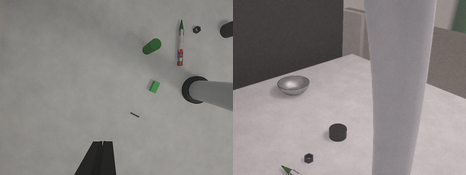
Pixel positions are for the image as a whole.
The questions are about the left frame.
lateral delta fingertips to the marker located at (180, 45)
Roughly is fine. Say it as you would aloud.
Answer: right: twenty-two centimetres
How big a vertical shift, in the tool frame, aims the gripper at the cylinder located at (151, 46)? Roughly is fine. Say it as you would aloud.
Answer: up: fifteen centimetres
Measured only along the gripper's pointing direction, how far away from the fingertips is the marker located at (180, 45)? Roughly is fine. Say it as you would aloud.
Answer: thirty-one centimetres
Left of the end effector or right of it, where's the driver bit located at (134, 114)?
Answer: right
